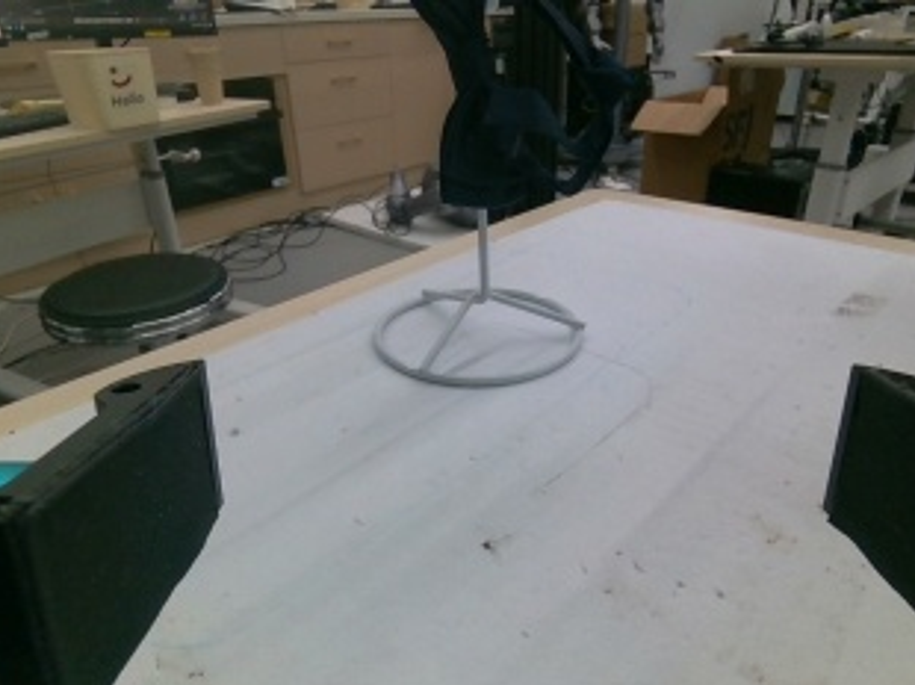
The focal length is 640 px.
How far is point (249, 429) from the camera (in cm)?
33.5
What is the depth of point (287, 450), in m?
0.319
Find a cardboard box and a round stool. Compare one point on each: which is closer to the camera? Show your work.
Cardboard box: at (706, 128), depth ≈ 207.5 cm
Round stool: at (137, 299), depth ≈ 107.4 cm
Comparison: 107.4 < 207.5
Answer: round stool
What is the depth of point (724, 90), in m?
2.235
